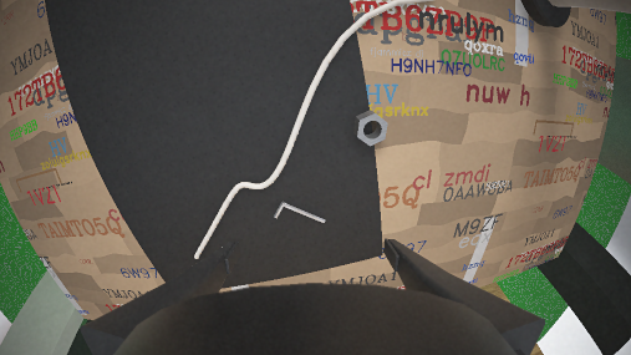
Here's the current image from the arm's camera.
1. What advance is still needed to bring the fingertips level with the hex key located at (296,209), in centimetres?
13.0 cm
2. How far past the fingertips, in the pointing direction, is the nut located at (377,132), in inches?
4.4 in
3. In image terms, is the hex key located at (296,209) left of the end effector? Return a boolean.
true
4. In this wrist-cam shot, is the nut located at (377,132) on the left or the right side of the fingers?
right
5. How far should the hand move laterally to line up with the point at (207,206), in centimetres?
left: 10.3 cm
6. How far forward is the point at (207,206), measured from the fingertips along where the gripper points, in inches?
4.9 in
